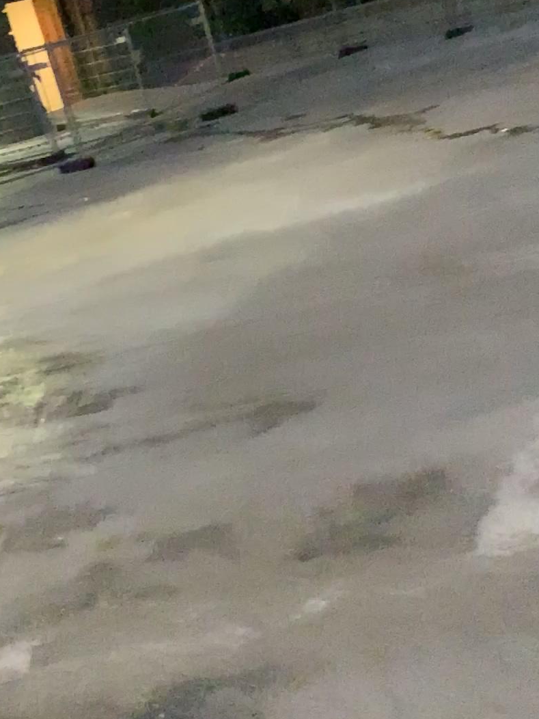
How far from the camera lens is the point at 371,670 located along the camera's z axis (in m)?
2.62

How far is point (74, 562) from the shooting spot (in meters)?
3.59

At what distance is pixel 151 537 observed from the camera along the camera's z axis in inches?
143

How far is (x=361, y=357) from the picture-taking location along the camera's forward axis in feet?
15.9

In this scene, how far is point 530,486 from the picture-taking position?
3.32m

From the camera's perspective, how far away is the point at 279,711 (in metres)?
2.55

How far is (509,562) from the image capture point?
2931 millimetres

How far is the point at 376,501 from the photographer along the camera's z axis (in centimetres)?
349

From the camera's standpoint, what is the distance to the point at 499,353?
4.48 m

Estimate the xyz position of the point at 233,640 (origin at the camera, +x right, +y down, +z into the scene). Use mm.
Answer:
(-97, 744, 2902)
